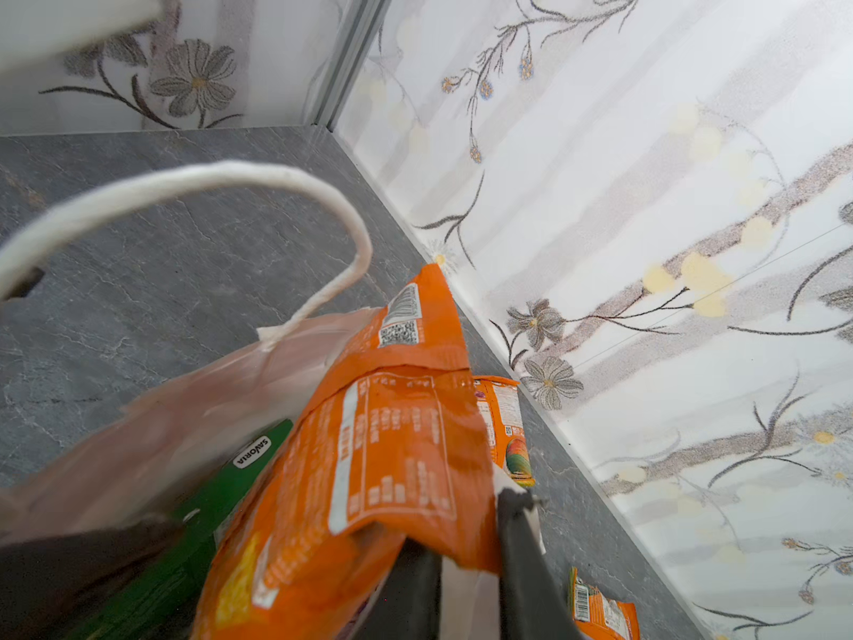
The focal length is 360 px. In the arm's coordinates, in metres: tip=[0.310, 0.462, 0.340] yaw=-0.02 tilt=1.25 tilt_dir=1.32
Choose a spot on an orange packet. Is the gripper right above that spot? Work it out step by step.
Orange packet: at (379, 472)
Where the gripper would land: (465, 513)
Gap right in the image ~ -0.029 m
Gap up in the image ~ 0.002 m
Image right, in the arm's axes = (cos(yaw), sin(yaw)) = (cos(-0.02), sin(-0.02)) = (1.000, -0.020)
Image up, in the arm's axes = (-sin(yaw), cos(yaw)) = (0.020, 1.000)
Move = gap right * image right + gap up * image up = -0.029 * (1.000, -0.020) + 0.002 * (0.020, 1.000) = (-0.029, 0.003) m
Target = tip + move = (0.310, 0.462) + (-0.029, 0.003) = (0.281, 0.465) m
Length of the move = sqrt((-0.029)**2 + 0.003**2) = 0.029 m
Lined up (within 0.02 m)? 0.029 >= 0.02, so no
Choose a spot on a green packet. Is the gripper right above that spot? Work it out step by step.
Green packet: at (169, 583)
Where the gripper would land: (465, 513)
Gap right in the image ~ -0.053 m
Gap up in the image ~ -0.002 m
Image right, in the arm's axes = (cos(yaw), sin(yaw)) = (cos(-0.02), sin(-0.02)) = (1.000, -0.020)
Image up, in the arm's axes = (-sin(yaw), cos(yaw)) = (0.020, 1.000)
Move = gap right * image right + gap up * image up = -0.053 * (1.000, -0.020) + (-0.002) * (0.020, 1.000) = (-0.053, -0.001) m
Target = tip + move = (0.310, 0.462) + (-0.053, -0.001) = (0.257, 0.461) m
Length of the move = sqrt((-0.053)**2 + (-0.001)**2) = 0.053 m
Lined up (within 0.02 m)? 0.053 >= 0.02, so no
